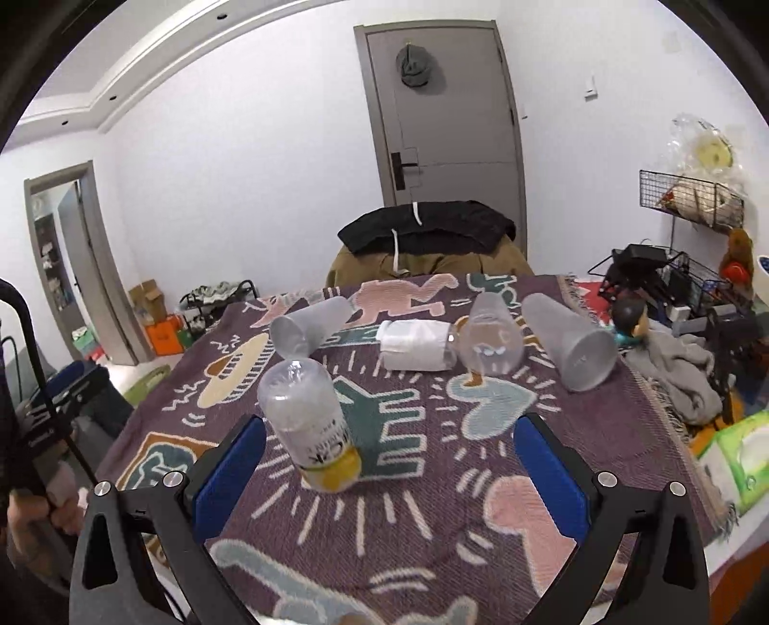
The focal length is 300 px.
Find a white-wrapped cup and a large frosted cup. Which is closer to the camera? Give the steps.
White-wrapped cup: pixel (416, 346), depth ~ 37.6 cm
Large frosted cup: pixel (572, 342), depth ~ 29.1 cm
Compare the depths: 29.1 < 37.6
Closer to the camera: large frosted cup
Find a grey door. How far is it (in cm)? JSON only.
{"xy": [447, 116], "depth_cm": 138.2}
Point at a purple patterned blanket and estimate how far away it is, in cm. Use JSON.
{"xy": [423, 481], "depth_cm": 25.5}
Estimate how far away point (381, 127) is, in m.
1.439
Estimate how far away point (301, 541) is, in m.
0.211
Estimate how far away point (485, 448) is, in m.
0.276
